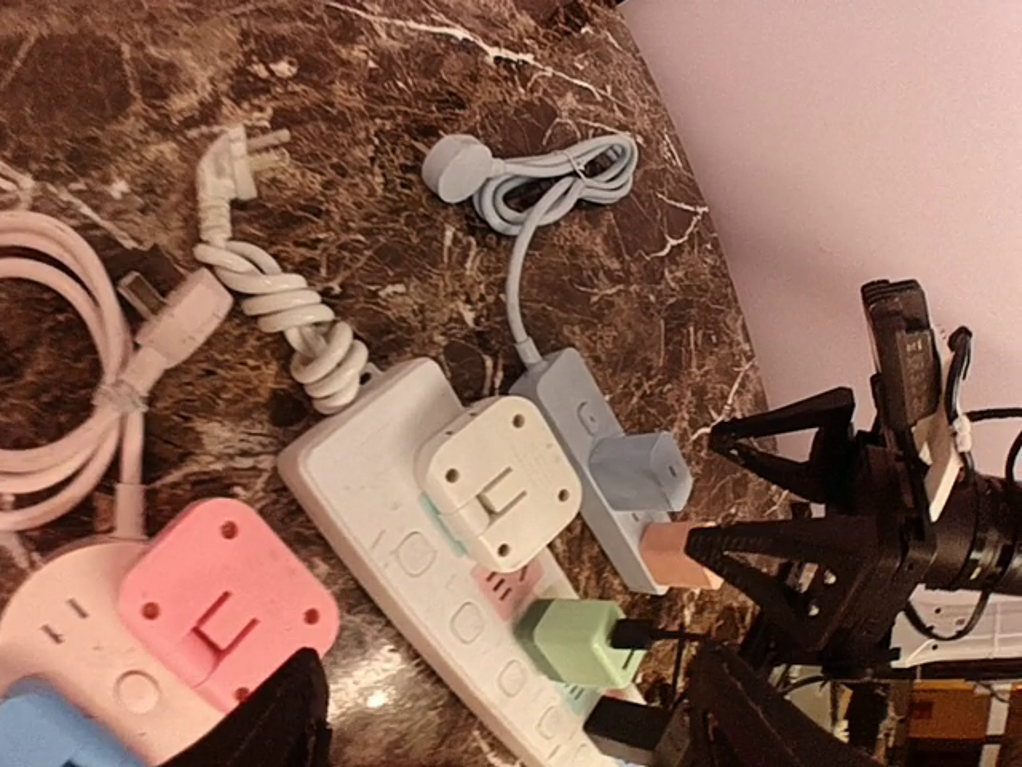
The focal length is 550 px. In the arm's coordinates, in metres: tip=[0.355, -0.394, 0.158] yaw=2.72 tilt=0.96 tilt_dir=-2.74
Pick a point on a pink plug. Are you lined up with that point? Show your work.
Pink plug: at (217, 600)
Where the gripper would land if lowered vertically: (510, 675)
Gap right in the picture ≈ -0.029 m
Gap up in the picture ≈ 0.003 m
Picture right, in the arm's axes = (cos(yaw), sin(yaw)) = (cos(2.72), sin(2.72)) = (-0.912, 0.409)
Picture up, in the arm's axes = (-sin(yaw), cos(yaw)) = (-0.409, -0.912)
Move = gap right × picture right + gap up × picture up = -0.029 × (-0.912, 0.409) + 0.003 × (-0.409, -0.912) = (0.025, -0.015) m
Goal = tip + move = (0.355, -0.394) + (0.025, -0.015) = (0.380, -0.409) m
Length of the move = √(0.025² + (-0.015)²) = 0.029 m
Lined up (within 0.02 m)? 0.029 ≥ 0.02, so no
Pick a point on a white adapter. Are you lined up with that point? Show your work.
White adapter: at (499, 478)
Where the gripper would land if lowered vertically: (510, 675)
Gap right in the picture ≈ 0.081 m, ignoring height (the point only appears left of the landing spot because of the viewpoint)
Gap up in the picture ≈ 0.045 m
Picture right, in the arm's axes = (cos(yaw), sin(yaw)) = (cos(2.72), sin(2.72)) = (-0.912, 0.409)
Picture up, in the arm's axes = (-sin(yaw), cos(yaw)) = (-0.409, -0.912)
Move = gap right × picture right + gap up × picture up = 0.081 × (-0.912, 0.409) + 0.045 × (-0.409, -0.912) = (-0.092, -0.008) m
Goal = tip + move = (0.355, -0.394) + (-0.092, -0.008) = (0.263, -0.402) m
Length of the move = √((-0.092)² + (-0.008)²) = 0.092 m
Lined up (within 0.02 m)? 0.092 ≥ 0.02, so no
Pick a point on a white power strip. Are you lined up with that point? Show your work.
White power strip: at (348, 470)
Where the gripper would land if lowered vertically: (510, 675)
Gap right in the picture ≈ 0.025 m, ignoring height (the point only appears left of the landing spot because of the viewpoint)
Gap up in the picture ≈ 0.047 m
Picture right, in the arm's axes = (cos(yaw), sin(yaw)) = (cos(2.72), sin(2.72)) = (-0.912, 0.409)
Picture up, in the arm's axes = (-sin(yaw), cos(yaw)) = (-0.409, -0.912)
Move = gap right × picture right + gap up × picture up = 0.025 × (-0.912, 0.409) + 0.047 × (-0.409, -0.912) = (-0.042, -0.033) m
Goal = tip + move = (0.355, -0.394) + (-0.042, -0.033) = (0.313, -0.427) m
Length of the move = √((-0.042)² + (-0.033)²) = 0.053 m
Lined up (within 0.02 m)? 0.053 ≥ 0.02, so no
